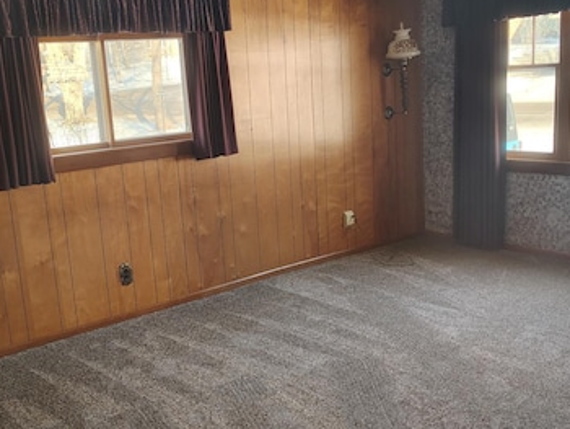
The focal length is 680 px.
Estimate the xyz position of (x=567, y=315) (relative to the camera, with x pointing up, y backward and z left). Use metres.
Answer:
(-0.58, -4.04, -1.62)

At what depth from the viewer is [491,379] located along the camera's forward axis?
10.8ft

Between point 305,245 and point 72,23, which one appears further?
point 305,245

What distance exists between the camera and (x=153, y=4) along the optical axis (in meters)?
4.05

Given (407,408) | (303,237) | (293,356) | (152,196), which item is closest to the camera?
(407,408)

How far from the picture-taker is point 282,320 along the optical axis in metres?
4.17

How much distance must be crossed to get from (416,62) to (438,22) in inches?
14.2

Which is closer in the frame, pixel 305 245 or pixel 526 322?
pixel 526 322

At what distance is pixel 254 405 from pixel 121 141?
1889mm

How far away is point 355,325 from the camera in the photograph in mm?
4028

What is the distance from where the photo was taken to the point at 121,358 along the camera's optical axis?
146 inches

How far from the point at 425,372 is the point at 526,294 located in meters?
1.36

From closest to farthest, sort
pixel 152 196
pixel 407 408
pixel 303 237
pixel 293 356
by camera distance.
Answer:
pixel 407 408, pixel 293 356, pixel 152 196, pixel 303 237

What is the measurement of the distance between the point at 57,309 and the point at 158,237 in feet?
2.56

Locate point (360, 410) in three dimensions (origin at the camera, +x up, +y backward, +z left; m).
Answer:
(-0.87, -3.05, -0.33)

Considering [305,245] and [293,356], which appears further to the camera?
[305,245]

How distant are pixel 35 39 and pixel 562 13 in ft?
11.6

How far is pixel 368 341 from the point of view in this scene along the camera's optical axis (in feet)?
12.4

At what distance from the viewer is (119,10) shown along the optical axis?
3.91m

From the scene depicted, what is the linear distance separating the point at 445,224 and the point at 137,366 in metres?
3.19

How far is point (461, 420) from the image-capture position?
2.93 m

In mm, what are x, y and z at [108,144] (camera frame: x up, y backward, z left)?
(424, -4096, 1073)

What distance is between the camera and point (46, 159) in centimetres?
374
